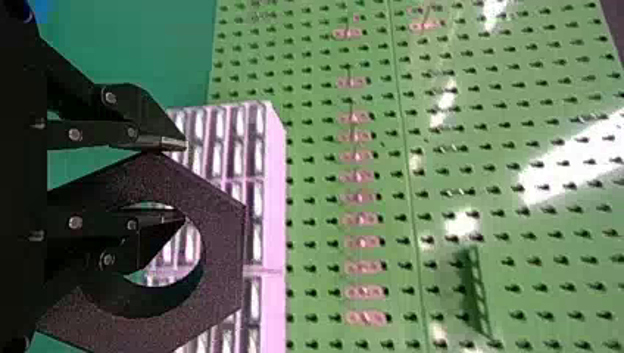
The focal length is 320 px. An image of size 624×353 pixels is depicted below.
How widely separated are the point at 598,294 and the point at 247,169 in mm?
702

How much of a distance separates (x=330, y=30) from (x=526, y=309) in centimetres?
79.4

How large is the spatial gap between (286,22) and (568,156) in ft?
2.526

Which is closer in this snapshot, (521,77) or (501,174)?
(501,174)

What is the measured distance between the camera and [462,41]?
791 mm

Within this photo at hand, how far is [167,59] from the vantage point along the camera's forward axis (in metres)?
0.684

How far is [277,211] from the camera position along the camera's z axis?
25.97 inches

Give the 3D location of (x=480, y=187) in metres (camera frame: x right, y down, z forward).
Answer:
(0.359, 0.018, 0.681)

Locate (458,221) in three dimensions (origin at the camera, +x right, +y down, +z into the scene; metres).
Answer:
(0.305, 0.089, 0.668)

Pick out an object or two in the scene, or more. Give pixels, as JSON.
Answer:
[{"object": "black hexagonal nut", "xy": [221, 246]}]

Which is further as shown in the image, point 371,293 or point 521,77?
point 521,77

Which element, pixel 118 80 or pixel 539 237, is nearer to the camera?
pixel 118 80

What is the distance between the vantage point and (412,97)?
78.6 centimetres

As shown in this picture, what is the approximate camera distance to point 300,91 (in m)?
0.818

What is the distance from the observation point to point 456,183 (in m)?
0.691

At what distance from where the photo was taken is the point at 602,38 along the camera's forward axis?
749 mm

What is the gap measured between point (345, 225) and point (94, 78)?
20.75 inches

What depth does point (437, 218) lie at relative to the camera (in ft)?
2.217
